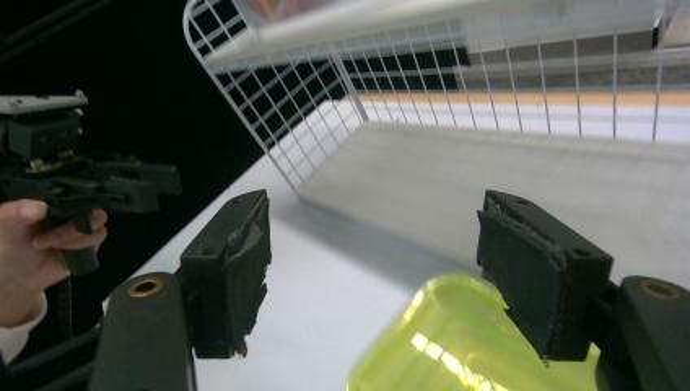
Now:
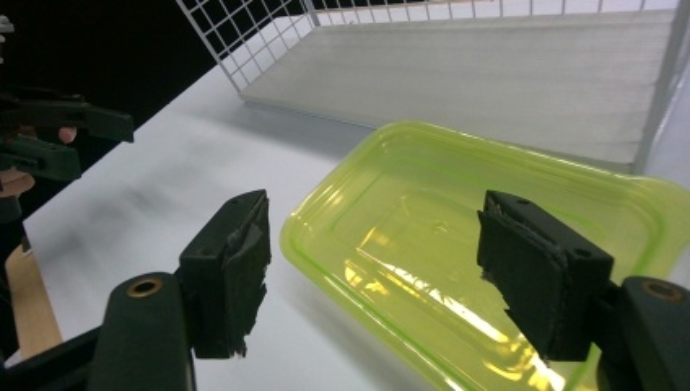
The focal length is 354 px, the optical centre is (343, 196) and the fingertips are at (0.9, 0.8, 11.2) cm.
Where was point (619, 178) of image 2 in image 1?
out of view
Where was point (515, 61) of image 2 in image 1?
[567, 191]
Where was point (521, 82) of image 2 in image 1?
[575, 218]
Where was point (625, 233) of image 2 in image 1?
out of view
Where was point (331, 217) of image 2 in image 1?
[390, 381]
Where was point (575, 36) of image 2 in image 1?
[629, 168]
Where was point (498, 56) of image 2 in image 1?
[549, 182]
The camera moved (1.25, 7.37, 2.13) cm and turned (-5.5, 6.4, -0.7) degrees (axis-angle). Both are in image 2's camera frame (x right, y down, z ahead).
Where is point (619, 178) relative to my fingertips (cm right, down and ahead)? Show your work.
In image 1: out of view, so can't triangulate
Estimated depth ≈ 13.9 cm
Right of the camera = (x - centre x) × depth / focal length = (619 - 343) × 13.9 / 354 = 10.8 cm
Down from the camera = (y - centre y) × depth / focal length = (178 - 196) × 13.9 / 354 = -0.7 cm
Offset = (right, down, depth) - fingertips = (10.8, -0.7, 13.9) - (0.9, 0.8, 11.2) = (9.9, -1.5, 2.7) cm
Would the fingertips close on that exact spot? no
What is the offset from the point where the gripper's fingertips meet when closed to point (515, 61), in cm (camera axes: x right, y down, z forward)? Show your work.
In image 1: (567, 191)
Lens distortion: small
Corrected for the turn = (567, 191) rotated by (5.5, -6.4, 0.7) degrees = (516, 161)
Shift in y = 161 - 61 = 100 px
Pixels from centre = 161 - 196 = -35 px
Depth = (focal length × move down - pixels from centre × move ahead) / shift = (354 × 7.37 - (-35) × 2.13) / 100 = (2608.98 - (-74.55)) / 100 = 2683.53 / 100 = 26.8 cm
Right of the camera = (x - centre x) × depth / focal length = (515 - 343) × 26.8 / 354 = 13.0 cm
Down from the camera = (y - centre y) × depth / focal length = (61 - 196) × 26.8 / 354 = -10.2 cm
Offset = (right, down, depth) - fingertips = (13.0, -10.2, 26.8) - (0.9, 0.8, 11.2) = (12.1, -11.0, 15.6) cm
Would the fingertips close on that exact spot? no
